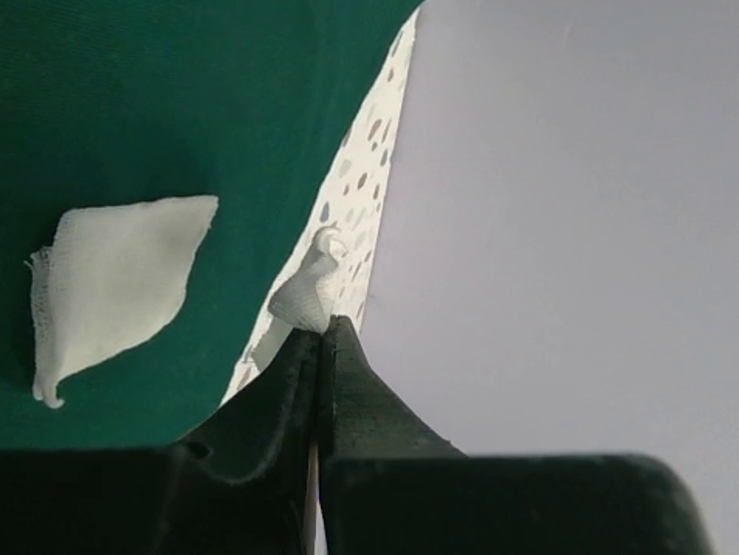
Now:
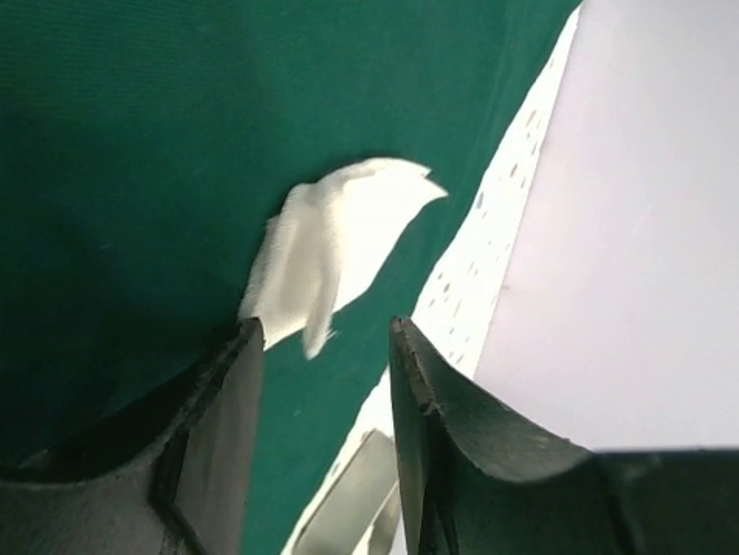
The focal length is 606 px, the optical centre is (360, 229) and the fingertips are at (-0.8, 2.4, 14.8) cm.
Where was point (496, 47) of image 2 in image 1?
[310, 60]
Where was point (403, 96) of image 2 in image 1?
[194, 111]
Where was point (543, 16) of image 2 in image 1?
[368, 28]
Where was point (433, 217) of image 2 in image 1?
[259, 235]
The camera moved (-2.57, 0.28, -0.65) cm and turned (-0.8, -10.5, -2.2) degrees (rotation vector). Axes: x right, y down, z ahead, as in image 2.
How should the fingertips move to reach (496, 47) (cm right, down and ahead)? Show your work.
Match in image 1: (310, 60)
Lens distortion: small
Corrected for the turn = (310, 60) rotated by (0.8, 10.5, 2.2) degrees = (428, 51)
Disparity in x = 428 − 496 = -68 px
Pixels from centre = 428 − 360 = 68 px
Depth = (focal length × move right − pixels from centre × move ahead) / disparity = (606 × (-2.57) − 68 × (-0.65)) / (-68) = (-1557.42 − (-44.2)) / (-68) = -1513.22 / (-68) = 22.3 cm
Right of the camera = (x − centre x) × depth / focal length = (496 − 360) × 22.3 / 606 = 5.0 cm
Down from the camera = (y − centre y) × depth / focal length = (47 − 229) × 22.3 / 606 = -6.7 cm
From the fingertips = (right, down, depth) − fingertips = (5.0, -6.7, 22.3) − (-0.8, 2.4, 14.8) = (5.8, -9.1, 7.5) cm
Between the fingers? no
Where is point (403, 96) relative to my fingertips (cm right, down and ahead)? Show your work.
Match in image 1: (194, 111)
Lens distortion: small
Corrected for the turn = (194, 111) rotated by (0.8, 10.5, 2.2) degrees = (313, 102)
Disparity in x = 313 − 403 = -90 px
Pixels from centre = 313 − 360 = -47 px
Depth = (focal length × move right − pixels from centre × move ahead) / disparity = (606 × (-2.57) − (-47) × (-0.65)) / (-90) = (-1557.42 − 30.55) / (-90) = -1587.97 / (-90) = 17.6 cm
Right of the camera = (x − centre x) × depth / focal length = (403 − 360) × 17.6 / 606 = 1.2 cm
Down from the camera = (y − centre y) × depth / focal length = (96 − 229) × 17.6 / 606 = -3.9 cm
From the fingertips = (right, down, depth) − fingertips = (1.2, -3.9, 17.6) − (-0.8, 2.4, 14.8) = (2.0, -6.3, 2.8) cm
Between the fingers? no
